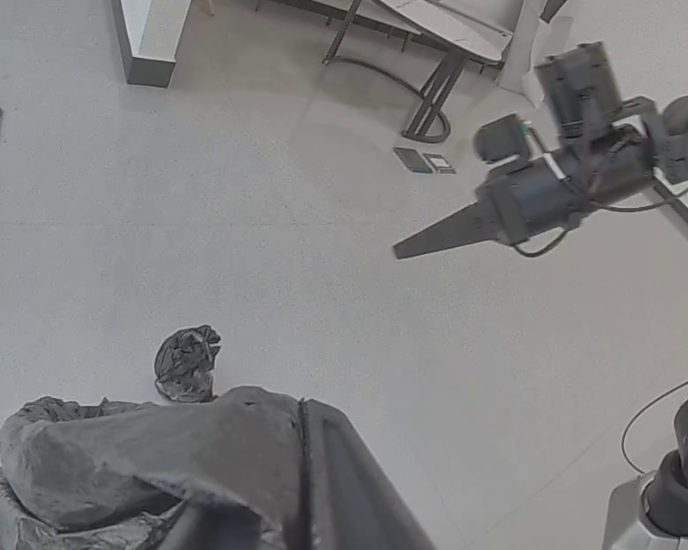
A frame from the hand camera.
Input: Is it the case that the point at <650, 435> is closer to the camera than the point at <293, 12>?
Output: Yes.
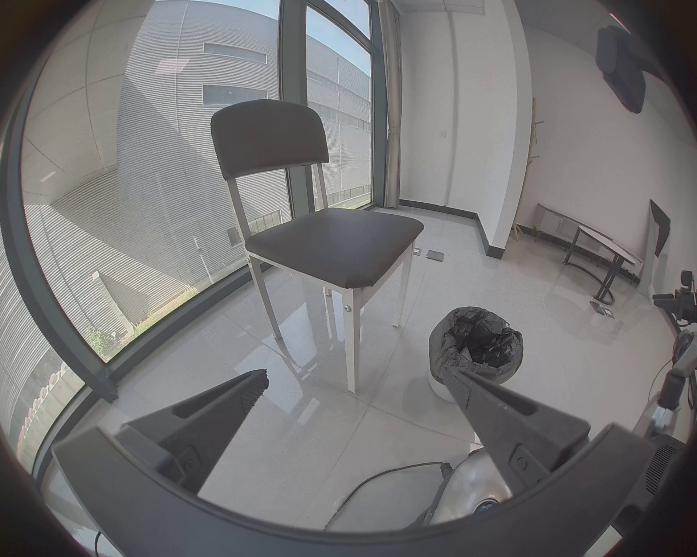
Input: Is it the case that the point at <197, 268> is closer to the camera than the point at <287, 199>?
Output: Yes.
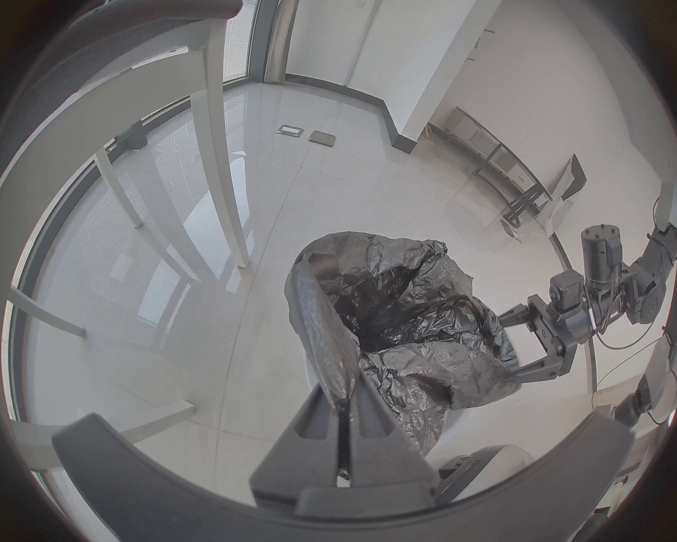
Input: Is it the case that the point at <219, 415> is closer to the camera than the point at <256, 128>?
Output: Yes.
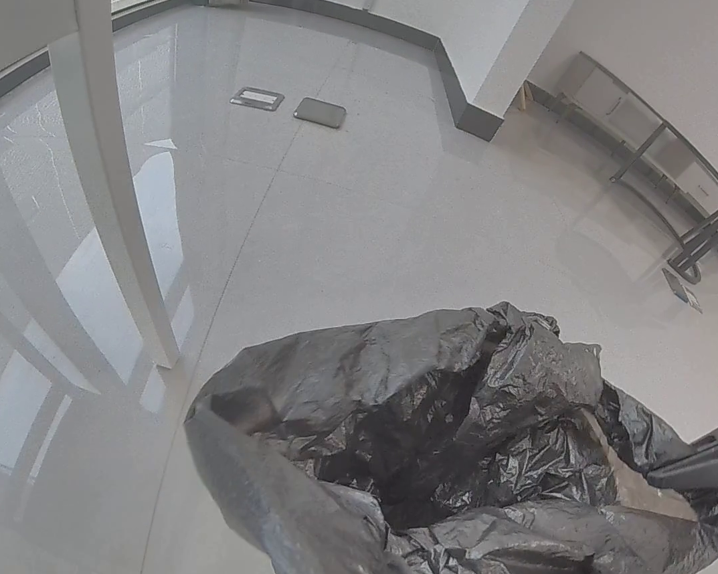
Input: Is it the case that the point at <150, 451> is closer to the camera than the point at <100, 111>?
Output: No.
